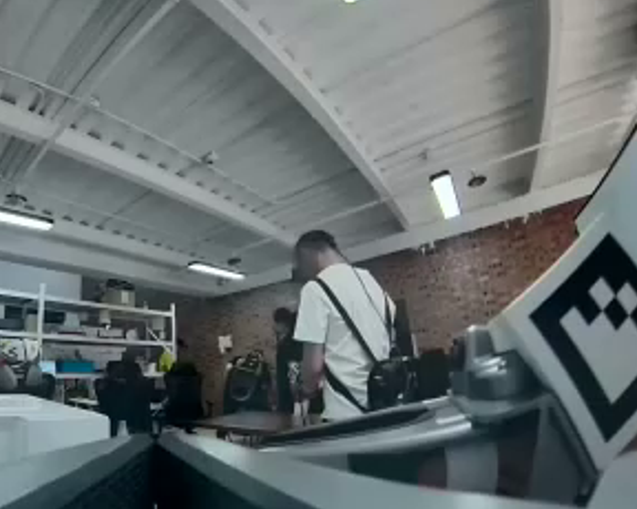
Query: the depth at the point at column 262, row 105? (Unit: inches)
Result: ~92.1 in
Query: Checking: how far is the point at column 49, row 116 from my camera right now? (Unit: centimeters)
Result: ~170.5 cm
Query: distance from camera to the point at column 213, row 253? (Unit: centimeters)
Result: ~440.1 cm
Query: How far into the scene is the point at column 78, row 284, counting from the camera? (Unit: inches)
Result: ~134.5 in
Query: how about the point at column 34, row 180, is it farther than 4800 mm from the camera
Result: no
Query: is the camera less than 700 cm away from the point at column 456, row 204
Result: yes
